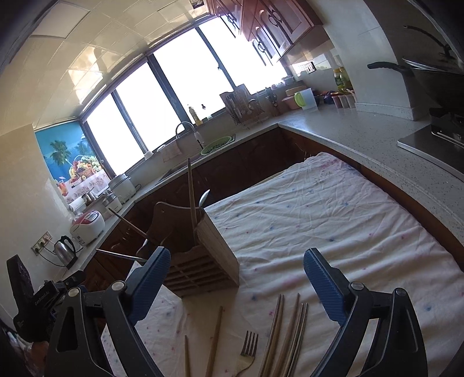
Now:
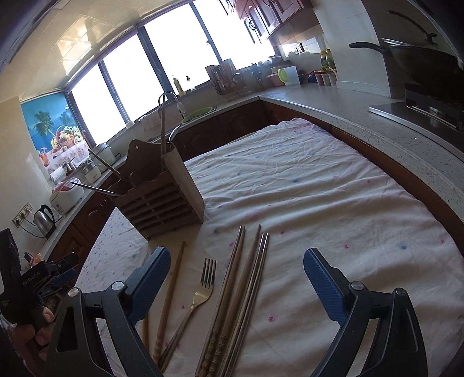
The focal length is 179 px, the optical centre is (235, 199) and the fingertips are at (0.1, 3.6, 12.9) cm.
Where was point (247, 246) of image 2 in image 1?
[287, 316]
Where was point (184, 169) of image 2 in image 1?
[216, 232]
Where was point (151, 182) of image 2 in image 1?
[184, 254]
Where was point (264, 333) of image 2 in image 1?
out of view
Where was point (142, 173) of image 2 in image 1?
[172, 238]
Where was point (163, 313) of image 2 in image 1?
[207, 375]
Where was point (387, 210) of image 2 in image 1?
[418, 269]
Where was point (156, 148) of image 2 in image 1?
[185, 212]
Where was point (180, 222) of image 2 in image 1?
[216, 286]
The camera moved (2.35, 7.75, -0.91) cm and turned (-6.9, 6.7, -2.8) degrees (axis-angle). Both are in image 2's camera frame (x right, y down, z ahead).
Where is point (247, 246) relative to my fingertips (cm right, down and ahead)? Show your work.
Same point in image 1: (287, 316)
Lens distortion: too large to triangulate
Depth by eye: about 24.2 cm
Right of the camera: about 1.6 cm
Down from the camera: about 6.6 cm
Offset = (right, down, depth) - fingertips = (1.6, 6.6, 24.2) - (0.1, 3.6, 12.9) = (1.5, 3.0, 11.3) cm
Between the fingers? no
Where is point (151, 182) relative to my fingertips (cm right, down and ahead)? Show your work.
Same point in image 1: (184, 254)
Lens distortion: too large to triangulate
Depth by eye: about 26.9 cm
Right of the camera: about -13.7 cm
Down from the camera: about -2.7 cm
Offset = (right, down, depth) - fingertips = (-13.7, -2.7, 26.9) - (0.1, 3.6, 12.9) = (-13.8, -6.3, 14.0) cm
Between the fingers? no
